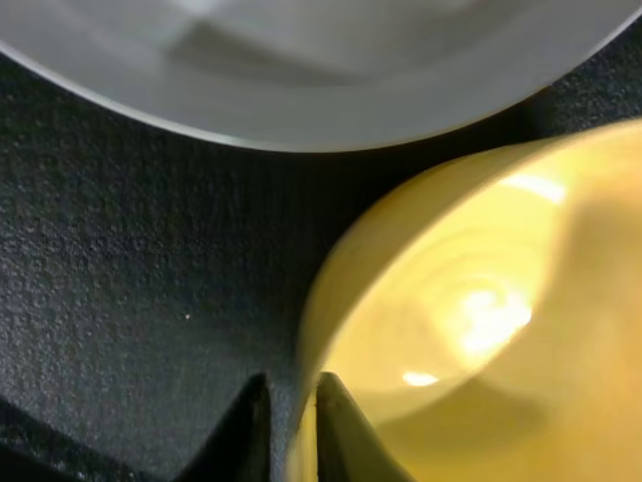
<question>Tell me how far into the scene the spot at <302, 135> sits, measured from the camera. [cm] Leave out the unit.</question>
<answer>8.5</answer>
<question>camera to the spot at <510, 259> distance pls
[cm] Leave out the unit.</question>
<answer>12.4</answer>
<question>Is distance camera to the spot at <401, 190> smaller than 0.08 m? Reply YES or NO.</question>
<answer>NO</answer>
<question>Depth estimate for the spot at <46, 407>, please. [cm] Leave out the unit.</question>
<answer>10.9</answer>
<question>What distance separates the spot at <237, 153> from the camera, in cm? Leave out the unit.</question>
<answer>10.1</answer>
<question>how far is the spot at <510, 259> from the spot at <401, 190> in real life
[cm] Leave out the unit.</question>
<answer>3.9</answer>
